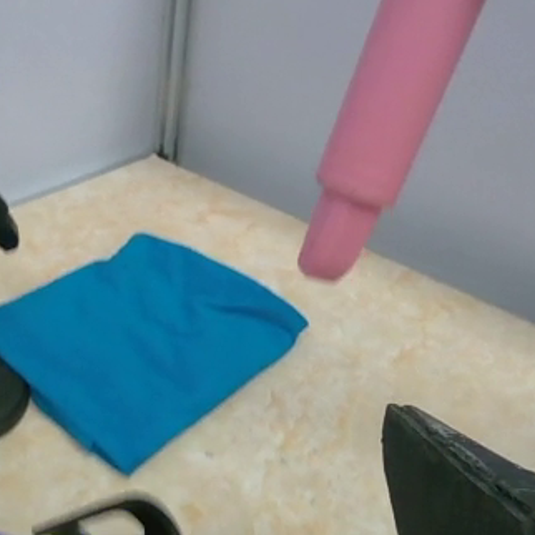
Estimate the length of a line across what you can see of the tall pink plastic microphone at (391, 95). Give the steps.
True span ≈ 3.1 cm
Edges: (352, 78), (434, 115)
Apparent span = √((434 − 352)² + (115 − 78)²) = 90 px
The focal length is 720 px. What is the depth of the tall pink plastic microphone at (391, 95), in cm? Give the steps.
Depth = focal length × true span / apparent span = 720 × 3.1 / 90 = 24.8 cm
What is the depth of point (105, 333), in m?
0.613
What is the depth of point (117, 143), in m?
0.958
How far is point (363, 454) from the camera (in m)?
0.552
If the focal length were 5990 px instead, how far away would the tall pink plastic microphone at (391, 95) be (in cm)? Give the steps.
Depth = focal length × true span / apparent span = 5990 × 3.1 / 90 = 206.3 cm
